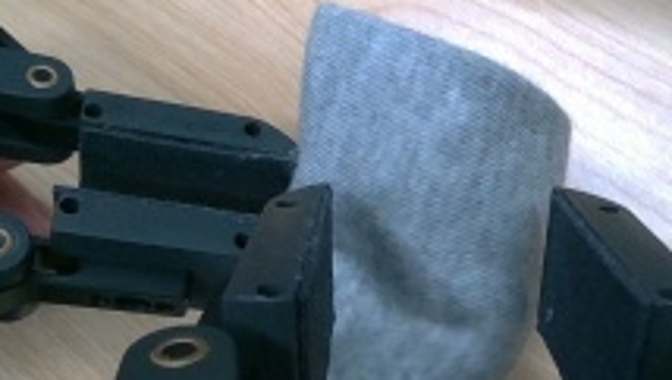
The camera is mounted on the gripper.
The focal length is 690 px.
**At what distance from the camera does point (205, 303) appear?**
11.6 centimeters

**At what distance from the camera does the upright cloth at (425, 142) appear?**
9.0 centimeters

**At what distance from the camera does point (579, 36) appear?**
15.4 centimeters

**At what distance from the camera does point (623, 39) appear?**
15.0 centimeters

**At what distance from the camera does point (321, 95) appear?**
9.7 centimeters

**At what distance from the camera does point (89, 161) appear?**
12.3 centimeters

